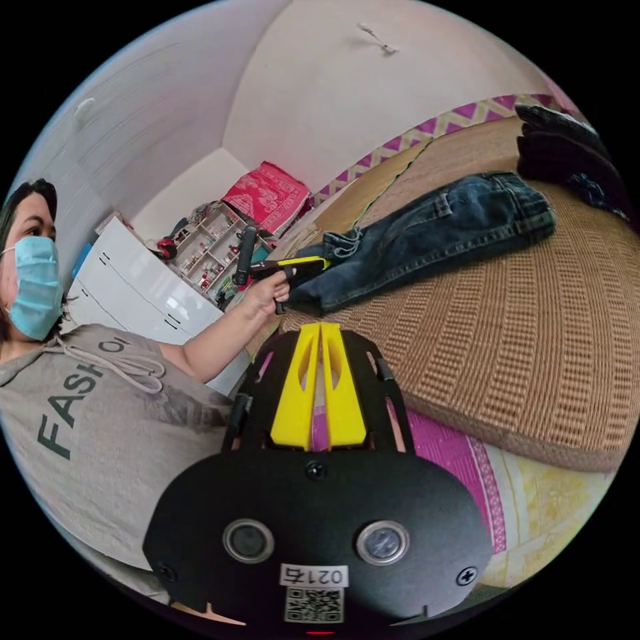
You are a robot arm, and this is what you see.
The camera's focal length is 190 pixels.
Input: checking depth order, the red bag near x=267, y=193 or pixel x=155, y=314 nearer the camera?
Output: pixel x=155, y=314
Input: Pixel x=168, y=293 vs pixel x=203, y=245: is the first one farther from the camera? Answer yes or no.
Output: No.
Input: Determine the distance from the red bag near x=267, y=193 to pixel x=168, y=293. Use feet. Leave out the unit.
Output: 7.7
Input: Give the depth of pixel x=237, y=200 relative to the camera. Use feet. Leave out the unit.
Output: 8.8
Input: How far from the camera would you say pixel x=321, y=173 is, in feet? Leave out the unit.
Output: 8.1
Input: In this picture, how far from the camera is pixel x=181, y=214, in feet? Leave out the unit.
Output: 8.7
